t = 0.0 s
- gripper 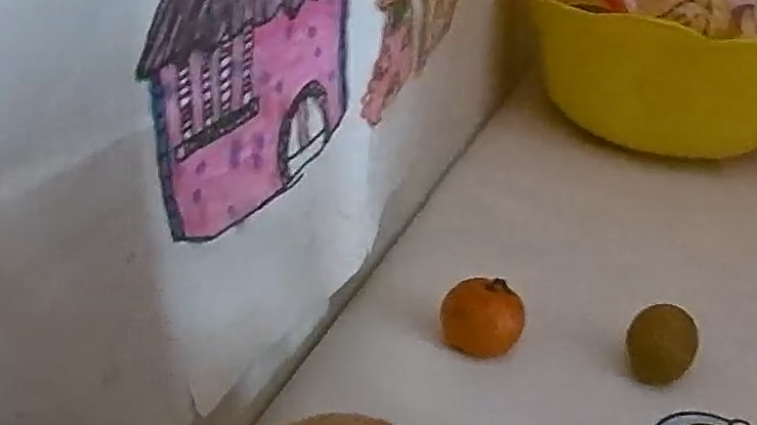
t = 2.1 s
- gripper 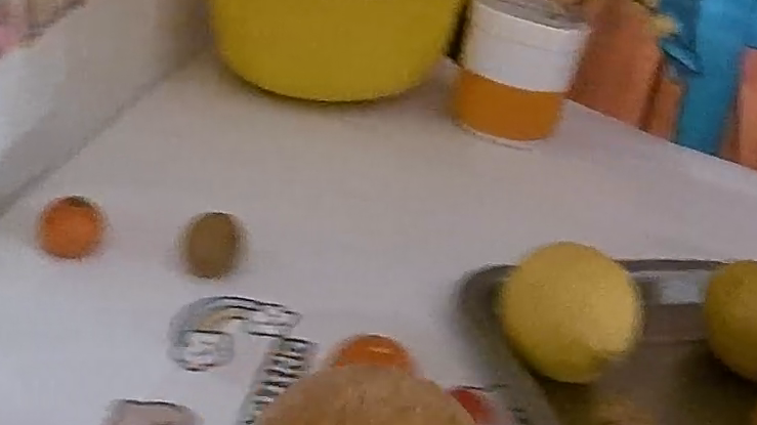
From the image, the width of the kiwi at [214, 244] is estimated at 3 centimetres.
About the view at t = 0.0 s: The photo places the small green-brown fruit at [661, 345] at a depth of 25 centimetres.
